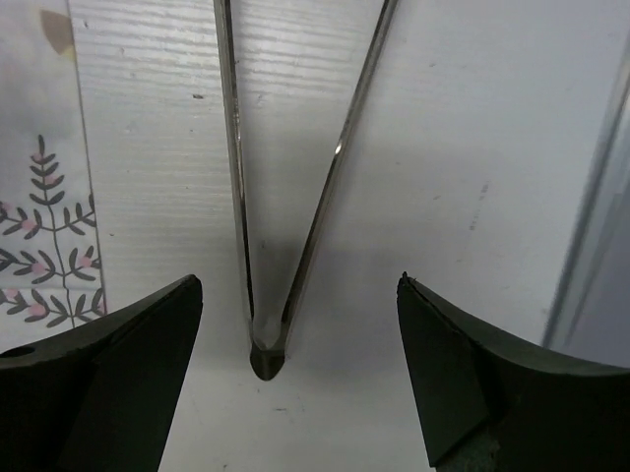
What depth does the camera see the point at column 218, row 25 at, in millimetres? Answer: 159 mm.
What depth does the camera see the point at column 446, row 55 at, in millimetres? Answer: 169 mm.
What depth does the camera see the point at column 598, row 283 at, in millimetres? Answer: 215 mm.
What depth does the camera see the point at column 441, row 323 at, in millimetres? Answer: 98 mm.
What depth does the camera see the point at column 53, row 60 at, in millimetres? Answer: 158 mm.
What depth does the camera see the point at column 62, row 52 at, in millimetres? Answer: 158 mm.
